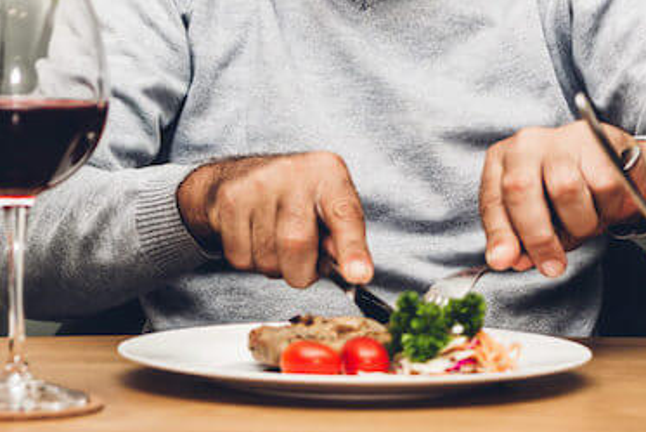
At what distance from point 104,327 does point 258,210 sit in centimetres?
58

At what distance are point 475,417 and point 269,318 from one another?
2.58ft

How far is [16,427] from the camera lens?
2.59ft

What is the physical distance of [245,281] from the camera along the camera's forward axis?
1.60m

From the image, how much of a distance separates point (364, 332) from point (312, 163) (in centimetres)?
19

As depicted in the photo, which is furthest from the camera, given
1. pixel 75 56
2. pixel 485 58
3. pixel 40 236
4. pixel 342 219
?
pixel 485 58

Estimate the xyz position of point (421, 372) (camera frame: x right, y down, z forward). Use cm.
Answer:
(7, 11, 90)

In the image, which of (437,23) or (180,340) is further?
(437,23)

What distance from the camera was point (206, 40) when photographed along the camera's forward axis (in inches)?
68.2

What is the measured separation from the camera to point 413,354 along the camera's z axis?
35.5 inches

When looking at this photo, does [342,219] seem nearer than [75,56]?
No

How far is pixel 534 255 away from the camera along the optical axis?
3.57ft

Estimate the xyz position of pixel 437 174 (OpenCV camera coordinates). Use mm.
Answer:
(149, -54, 1683)

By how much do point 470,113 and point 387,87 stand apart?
0.11 m

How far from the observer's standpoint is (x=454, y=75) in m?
1.71

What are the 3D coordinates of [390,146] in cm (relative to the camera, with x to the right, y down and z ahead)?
(9, -9, 169)

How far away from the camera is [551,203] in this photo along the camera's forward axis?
1.11 metres

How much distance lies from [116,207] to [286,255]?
1.10ft

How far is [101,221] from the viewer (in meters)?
1.39

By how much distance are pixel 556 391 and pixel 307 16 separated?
91 cm

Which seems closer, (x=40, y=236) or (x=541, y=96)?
(x=40, y=236)

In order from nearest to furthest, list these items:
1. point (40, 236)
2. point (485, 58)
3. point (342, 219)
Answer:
1. point (342, 219)
2. point (40, 236)
3. point (485, 58)

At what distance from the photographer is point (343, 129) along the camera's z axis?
66.6 inches
